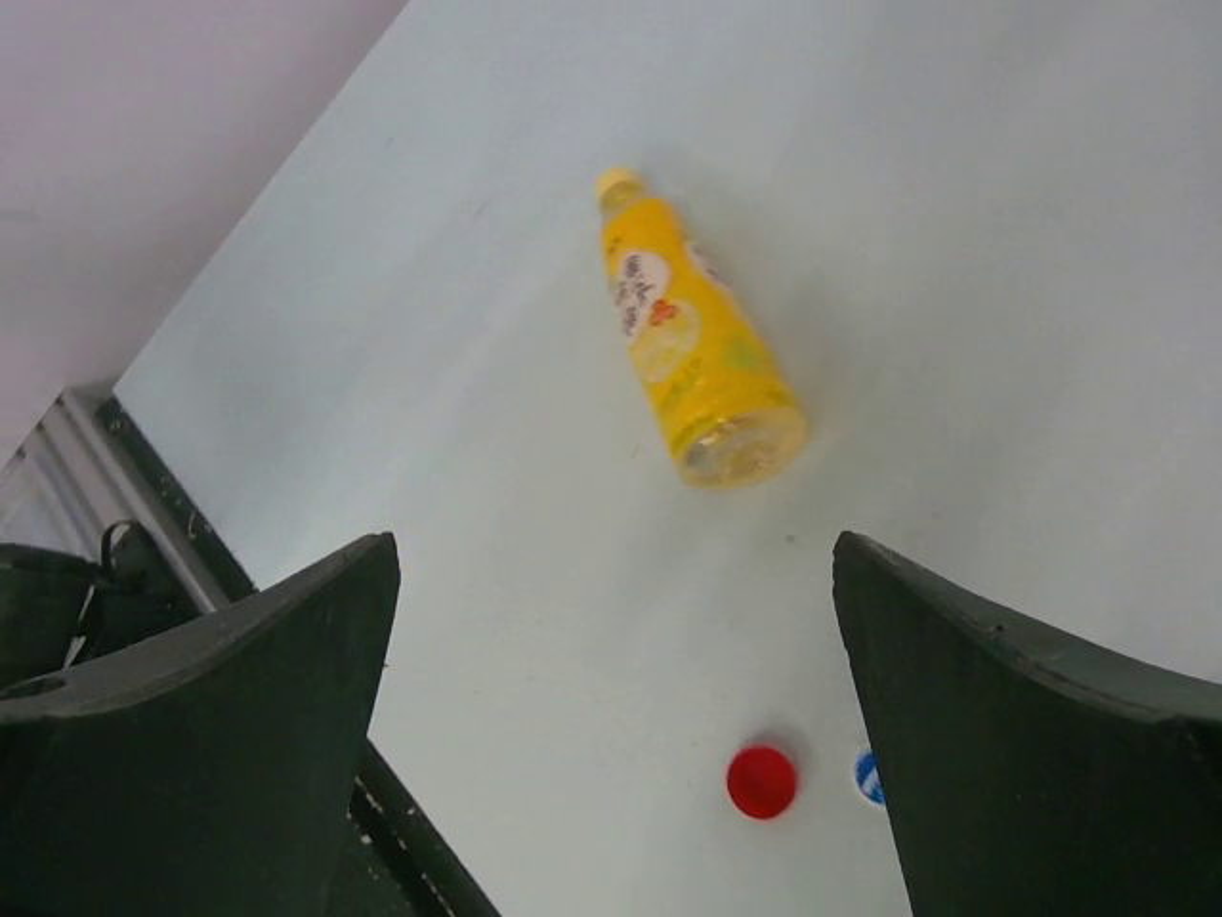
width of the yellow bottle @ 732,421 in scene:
0.06 m
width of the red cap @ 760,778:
0.03 m
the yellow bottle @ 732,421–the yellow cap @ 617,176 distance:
0.20 m
